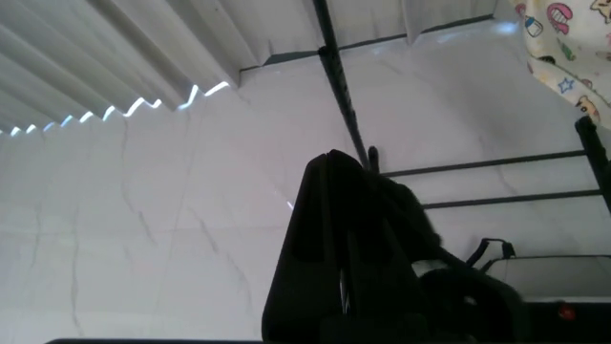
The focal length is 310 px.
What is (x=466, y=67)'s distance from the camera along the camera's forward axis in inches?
52.27

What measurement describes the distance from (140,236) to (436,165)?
1.389 meters

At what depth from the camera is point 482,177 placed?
43.99 inches

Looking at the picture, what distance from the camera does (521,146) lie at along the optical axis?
1.118 m

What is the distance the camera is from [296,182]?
130.9 centimetres

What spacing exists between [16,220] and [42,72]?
3.011ft

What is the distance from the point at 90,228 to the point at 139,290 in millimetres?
530

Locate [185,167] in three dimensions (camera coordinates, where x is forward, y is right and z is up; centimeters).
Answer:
(159.7, -61.1, 2.6)

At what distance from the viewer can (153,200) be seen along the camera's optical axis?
157.8 centimetres

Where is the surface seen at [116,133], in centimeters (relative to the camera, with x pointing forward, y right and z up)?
(189.2, -115.2, 24.3)

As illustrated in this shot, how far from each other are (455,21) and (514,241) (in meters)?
1.002

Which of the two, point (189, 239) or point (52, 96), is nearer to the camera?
point (189, 239)

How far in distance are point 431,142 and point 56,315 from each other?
189.5 centimetres

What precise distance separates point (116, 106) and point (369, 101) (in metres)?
1.545

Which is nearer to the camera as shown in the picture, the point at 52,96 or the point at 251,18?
the point at 251,18

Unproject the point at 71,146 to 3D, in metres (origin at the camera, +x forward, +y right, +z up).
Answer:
(1.980, -1.506, 0.169)

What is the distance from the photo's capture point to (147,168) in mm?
1681

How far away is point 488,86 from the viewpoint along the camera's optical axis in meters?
1.258

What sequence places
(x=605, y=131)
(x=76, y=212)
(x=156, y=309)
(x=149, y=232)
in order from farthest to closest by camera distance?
(x=76, y=212) > (x=149, y=232) > (x=156, y=309) > (x=605, y=131)

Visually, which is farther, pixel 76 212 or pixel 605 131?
pixel 76 212

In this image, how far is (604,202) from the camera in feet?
3.175

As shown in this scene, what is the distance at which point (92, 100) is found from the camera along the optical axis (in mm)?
1905

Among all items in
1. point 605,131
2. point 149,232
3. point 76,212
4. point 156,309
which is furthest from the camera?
point 76,212
